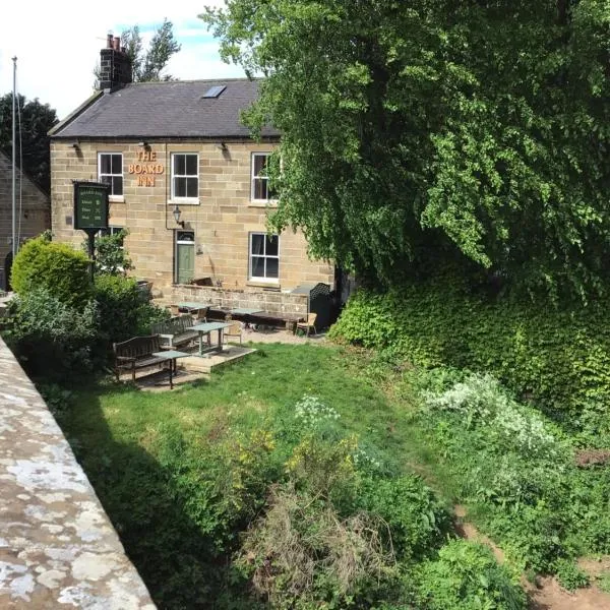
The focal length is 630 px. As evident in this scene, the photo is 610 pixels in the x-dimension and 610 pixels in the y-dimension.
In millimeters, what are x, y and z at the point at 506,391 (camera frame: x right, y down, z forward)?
(4228, 1821, 13133)

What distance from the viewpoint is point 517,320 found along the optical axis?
13.4 m

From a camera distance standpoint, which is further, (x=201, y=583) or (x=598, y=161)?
(x=598, y=161)

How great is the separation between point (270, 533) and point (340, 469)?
3.94ft

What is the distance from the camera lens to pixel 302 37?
42.1 ft

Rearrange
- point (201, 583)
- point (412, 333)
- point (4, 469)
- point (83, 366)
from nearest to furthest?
point (4, 469), point (201, 583), point (83, 366), point (412, 333)

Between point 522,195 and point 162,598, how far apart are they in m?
9.88

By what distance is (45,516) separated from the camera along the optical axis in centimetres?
282

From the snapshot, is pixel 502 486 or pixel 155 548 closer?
pixel 155 548

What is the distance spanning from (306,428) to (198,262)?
1324 cm

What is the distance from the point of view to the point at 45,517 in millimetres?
2809

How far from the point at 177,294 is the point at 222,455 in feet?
40.4

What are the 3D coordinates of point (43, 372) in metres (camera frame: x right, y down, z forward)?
(-4.50, 1.16, 10.77)

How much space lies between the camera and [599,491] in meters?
10.3

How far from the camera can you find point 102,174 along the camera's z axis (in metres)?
23.3

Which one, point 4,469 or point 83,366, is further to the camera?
point 83,366

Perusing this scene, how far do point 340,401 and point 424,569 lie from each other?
14.5ft

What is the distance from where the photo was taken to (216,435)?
28.6ft

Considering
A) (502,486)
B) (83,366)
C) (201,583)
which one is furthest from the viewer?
(83,366)

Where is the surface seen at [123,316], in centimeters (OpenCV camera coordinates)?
(-367, 24, 1269)

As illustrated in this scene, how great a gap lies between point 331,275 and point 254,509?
1360cm

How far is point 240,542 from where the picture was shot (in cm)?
702

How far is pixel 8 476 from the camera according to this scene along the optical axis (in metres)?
3.17
